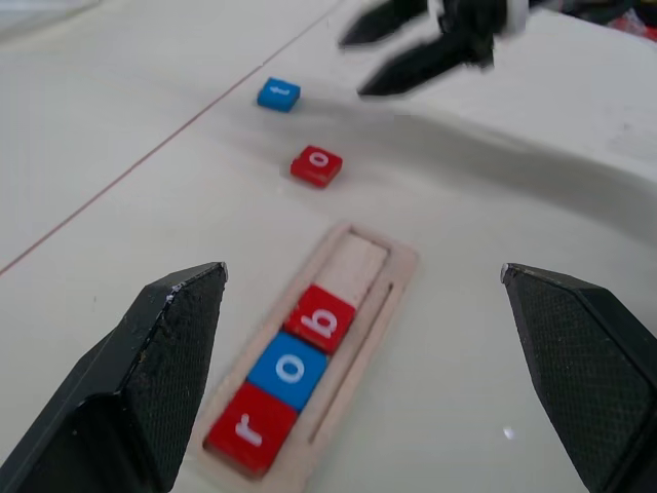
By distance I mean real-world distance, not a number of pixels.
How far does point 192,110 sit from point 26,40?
165 mm

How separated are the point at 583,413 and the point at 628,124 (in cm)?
44.1

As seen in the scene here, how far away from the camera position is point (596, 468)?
6.6 cm

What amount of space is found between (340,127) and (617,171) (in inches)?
9.66

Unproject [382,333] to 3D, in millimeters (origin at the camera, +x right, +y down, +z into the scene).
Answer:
(29, 46, 220)

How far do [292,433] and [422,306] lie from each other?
0.101m

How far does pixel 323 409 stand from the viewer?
19.2 centimetres

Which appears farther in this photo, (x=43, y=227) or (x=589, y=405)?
(x=43, y=227)

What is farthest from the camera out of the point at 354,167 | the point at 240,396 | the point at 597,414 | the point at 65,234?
the point at 354,167

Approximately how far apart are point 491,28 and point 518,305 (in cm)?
22.2

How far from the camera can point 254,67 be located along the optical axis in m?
0.361

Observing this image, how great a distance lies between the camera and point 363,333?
21.9cm

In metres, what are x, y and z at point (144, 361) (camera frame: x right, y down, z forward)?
(-0.029, 0.017, 0.062)

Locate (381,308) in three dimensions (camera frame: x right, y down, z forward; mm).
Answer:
(30, 34, 229)

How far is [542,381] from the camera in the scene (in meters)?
0.084

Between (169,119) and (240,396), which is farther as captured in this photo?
(169,119)

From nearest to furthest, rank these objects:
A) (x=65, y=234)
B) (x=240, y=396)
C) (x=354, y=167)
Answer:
1. (x=240, y=396)
2. (x=65, y=234)
3. (x=354, y=167)

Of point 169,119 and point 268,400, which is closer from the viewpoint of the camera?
point 268,400

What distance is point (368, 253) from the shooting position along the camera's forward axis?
0.828ft

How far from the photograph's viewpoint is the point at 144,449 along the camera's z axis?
6.2 cm

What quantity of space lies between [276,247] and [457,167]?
162mm

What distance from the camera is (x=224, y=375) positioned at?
0.197 metres

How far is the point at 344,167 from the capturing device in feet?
0.978
